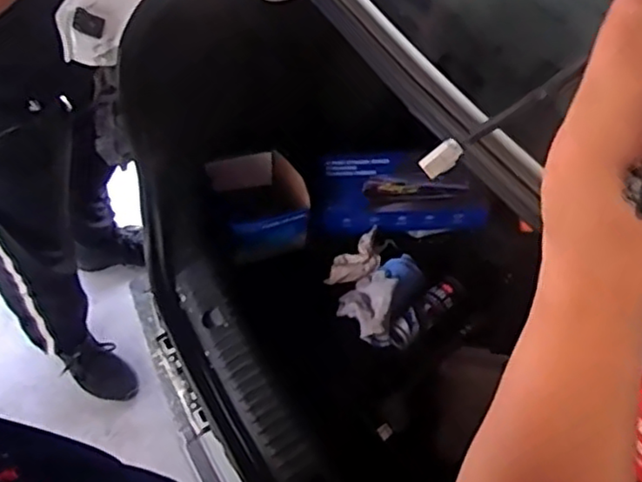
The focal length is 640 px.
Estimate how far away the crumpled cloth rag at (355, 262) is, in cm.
119.6
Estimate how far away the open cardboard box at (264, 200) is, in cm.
120.3
